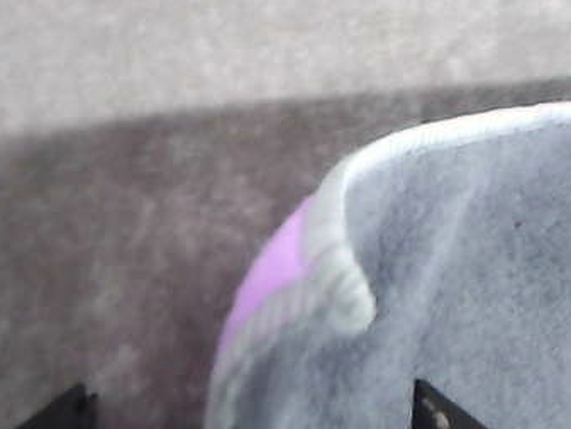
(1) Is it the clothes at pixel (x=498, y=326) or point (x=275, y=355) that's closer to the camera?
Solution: point (x=275, y=355)
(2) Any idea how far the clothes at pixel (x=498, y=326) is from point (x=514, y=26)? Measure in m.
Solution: 0.080 m
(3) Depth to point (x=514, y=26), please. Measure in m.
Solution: 0.208 m
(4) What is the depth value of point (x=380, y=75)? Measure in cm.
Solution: 17.7 cm
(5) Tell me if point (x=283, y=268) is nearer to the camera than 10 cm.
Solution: no
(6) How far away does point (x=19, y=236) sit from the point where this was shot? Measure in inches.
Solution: 4.9 in
